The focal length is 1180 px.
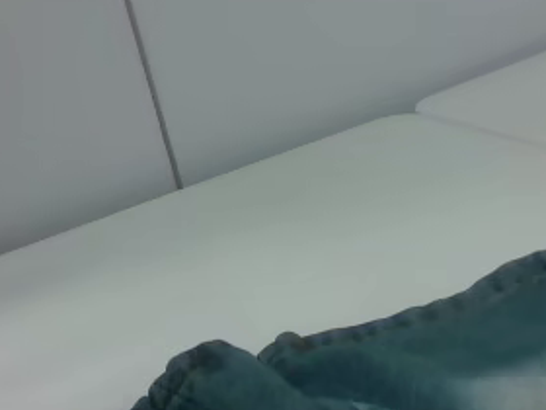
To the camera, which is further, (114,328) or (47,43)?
(47,43)

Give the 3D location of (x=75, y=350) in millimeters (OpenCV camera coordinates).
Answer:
(-112, 82, 664)

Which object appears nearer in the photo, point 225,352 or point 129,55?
point 225,352

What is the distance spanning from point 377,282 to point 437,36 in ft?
1.184

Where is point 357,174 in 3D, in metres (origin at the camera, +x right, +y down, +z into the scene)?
(0.060, -0.021, 0.833)

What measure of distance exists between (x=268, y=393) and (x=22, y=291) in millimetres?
311

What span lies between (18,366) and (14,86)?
0.253m

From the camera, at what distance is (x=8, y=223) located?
87.0 centimetres

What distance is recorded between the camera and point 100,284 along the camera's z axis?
29.80 inches

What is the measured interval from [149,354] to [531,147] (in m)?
0.312

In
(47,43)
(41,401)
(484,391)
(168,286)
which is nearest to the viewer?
(484,391)

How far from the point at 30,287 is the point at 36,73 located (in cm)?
16.3

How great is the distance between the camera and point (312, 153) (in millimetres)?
910

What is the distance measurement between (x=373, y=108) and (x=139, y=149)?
0.196 metres

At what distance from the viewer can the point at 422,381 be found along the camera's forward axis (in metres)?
0.507

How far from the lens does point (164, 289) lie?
0.718 meters

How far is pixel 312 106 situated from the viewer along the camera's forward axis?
93.4 cm

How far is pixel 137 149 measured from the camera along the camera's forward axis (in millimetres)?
890

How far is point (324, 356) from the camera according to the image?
1.826ft

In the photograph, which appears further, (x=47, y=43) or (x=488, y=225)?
(x=47, y=43)

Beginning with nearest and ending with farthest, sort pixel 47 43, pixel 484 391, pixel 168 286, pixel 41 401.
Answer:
pixel 484 391, pixel 41 401, pixel 168 286, pixel 47 43

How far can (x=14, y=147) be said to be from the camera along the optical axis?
85.4cm

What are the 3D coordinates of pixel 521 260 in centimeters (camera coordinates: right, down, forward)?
(12.8, 2.9, 61.5)
